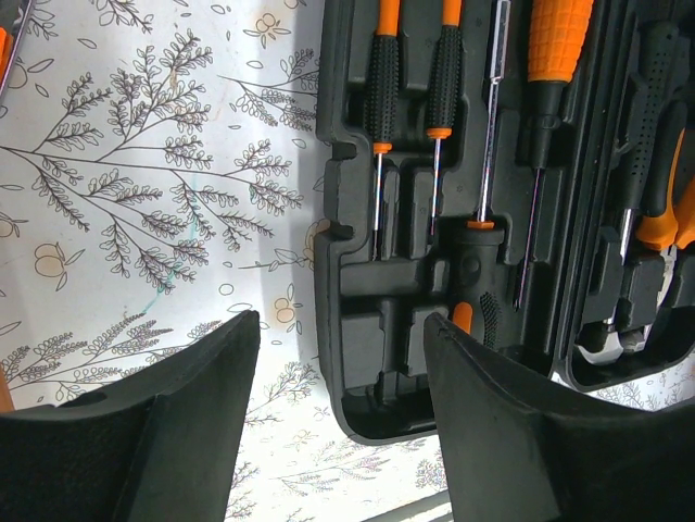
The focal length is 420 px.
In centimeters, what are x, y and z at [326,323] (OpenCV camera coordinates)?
(-1.0, 2.5, 18.7)

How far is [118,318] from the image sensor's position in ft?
0.589

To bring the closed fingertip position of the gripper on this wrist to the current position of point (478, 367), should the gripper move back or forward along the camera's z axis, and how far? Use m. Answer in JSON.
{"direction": "back", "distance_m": 0.055}

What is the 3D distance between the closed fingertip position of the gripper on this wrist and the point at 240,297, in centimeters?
6.8

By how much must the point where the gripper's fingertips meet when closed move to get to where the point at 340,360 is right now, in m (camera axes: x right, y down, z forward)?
(0.000, 0.025, 0.046)

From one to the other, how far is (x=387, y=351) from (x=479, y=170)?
10.1 centimetres

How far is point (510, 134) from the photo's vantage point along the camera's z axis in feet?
0.676

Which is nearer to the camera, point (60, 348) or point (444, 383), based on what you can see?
point (444, 383)

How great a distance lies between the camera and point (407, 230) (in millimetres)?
197

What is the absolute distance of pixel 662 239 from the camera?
276mm

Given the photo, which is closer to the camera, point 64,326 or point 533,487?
point 533,487

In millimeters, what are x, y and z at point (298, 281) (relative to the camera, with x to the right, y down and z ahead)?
(-25, 7, 208)

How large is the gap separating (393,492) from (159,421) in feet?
0.784

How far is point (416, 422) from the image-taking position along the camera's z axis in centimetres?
22.2

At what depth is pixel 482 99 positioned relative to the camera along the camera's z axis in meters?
0.195

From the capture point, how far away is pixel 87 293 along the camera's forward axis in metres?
0.172

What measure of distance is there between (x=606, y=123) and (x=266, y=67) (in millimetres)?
175

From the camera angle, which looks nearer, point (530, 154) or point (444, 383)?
point (444, 383)

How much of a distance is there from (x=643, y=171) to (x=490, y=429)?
9.66 inches

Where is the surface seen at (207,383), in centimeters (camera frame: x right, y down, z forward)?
(-3.2, 2.7, 9.7)

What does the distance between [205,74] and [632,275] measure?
0.904 feet

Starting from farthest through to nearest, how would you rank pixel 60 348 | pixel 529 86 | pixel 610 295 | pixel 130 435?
1. pixel 610 295
2. pixel 529 86
3. pixel 60 348
4. pixel 130 435

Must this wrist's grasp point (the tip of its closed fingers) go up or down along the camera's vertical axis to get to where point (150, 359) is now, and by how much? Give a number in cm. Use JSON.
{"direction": "down", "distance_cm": 2.3}

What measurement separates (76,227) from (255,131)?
82 mm

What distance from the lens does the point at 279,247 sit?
20.0 centimetres

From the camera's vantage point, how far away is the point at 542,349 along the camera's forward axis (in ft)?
0.825

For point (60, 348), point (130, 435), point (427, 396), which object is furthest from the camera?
point (427, 396)
